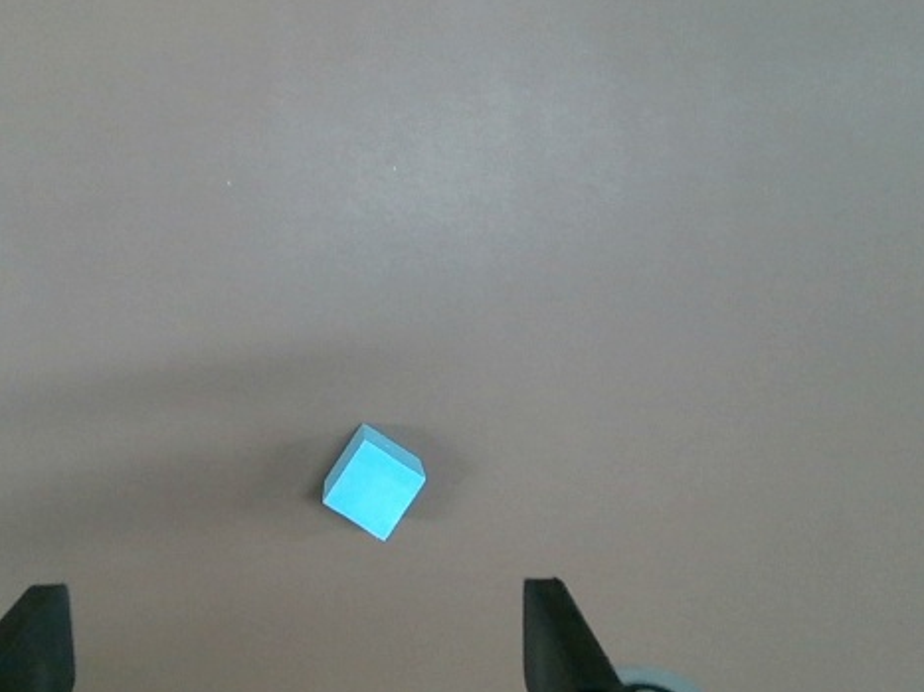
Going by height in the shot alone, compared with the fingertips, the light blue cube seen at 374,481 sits higher.
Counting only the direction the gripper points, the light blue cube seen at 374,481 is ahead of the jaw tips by 0.424 meters.
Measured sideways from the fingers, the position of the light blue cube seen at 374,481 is 0.033 meters to the right.
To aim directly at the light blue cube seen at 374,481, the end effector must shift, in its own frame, down.
